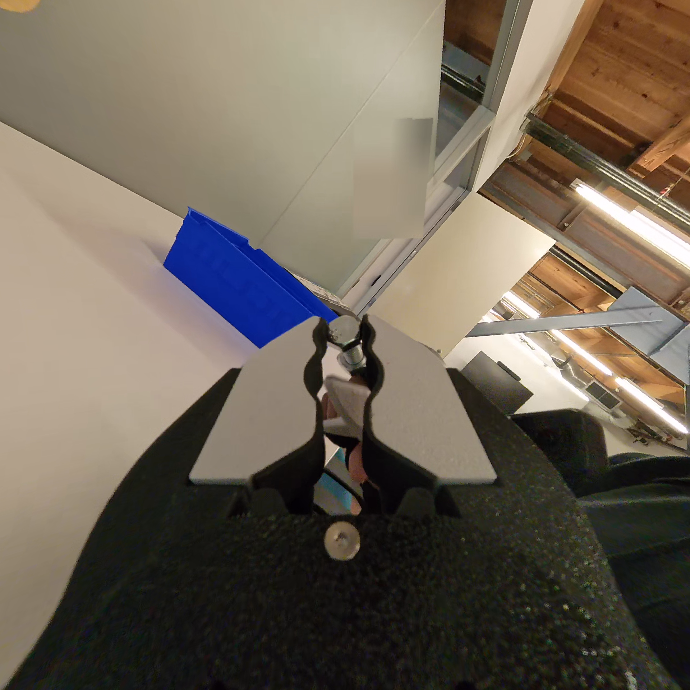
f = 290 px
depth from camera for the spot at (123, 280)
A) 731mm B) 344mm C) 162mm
B) 344mm
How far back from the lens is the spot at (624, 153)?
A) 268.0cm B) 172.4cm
A) 268.0cm
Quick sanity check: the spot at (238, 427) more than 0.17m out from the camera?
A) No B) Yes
A) No
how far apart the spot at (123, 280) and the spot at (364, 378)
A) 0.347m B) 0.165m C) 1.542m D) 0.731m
A) 0.347m
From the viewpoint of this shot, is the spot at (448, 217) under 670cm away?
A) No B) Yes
B) Yes
